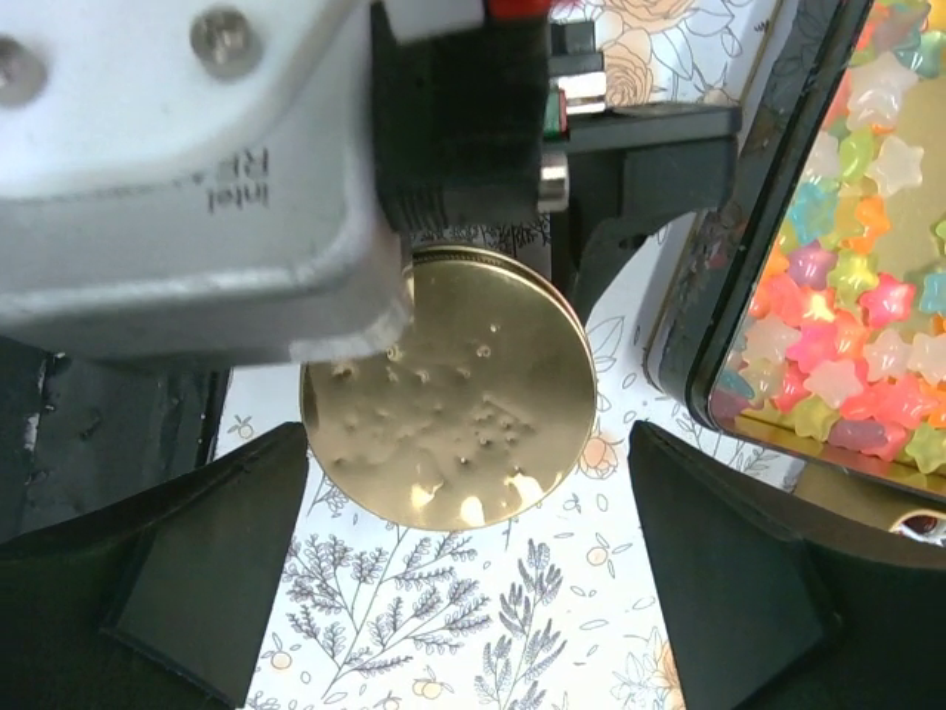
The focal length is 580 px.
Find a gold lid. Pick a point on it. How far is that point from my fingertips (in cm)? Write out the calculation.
Where the fingertips would meet: pixel (468, 436), depth ≈ 14.9 cm
Gold lid: pixel (451, 429), depth ≈ 16.4 cm
Forward = object depth − fingertip depth = 16.4 − 14.9 = 1.5 cm
Right of the fingertips ≈ -0.5 cm
Down from the fingertips ≈ 0.0 cm
Distance = √(forward² + right² + down²) = √(1.5² + (-0.5)² + 0.0²) = 1.6 cm
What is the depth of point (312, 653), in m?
0.26
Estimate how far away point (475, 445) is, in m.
0.17
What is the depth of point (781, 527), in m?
0.08
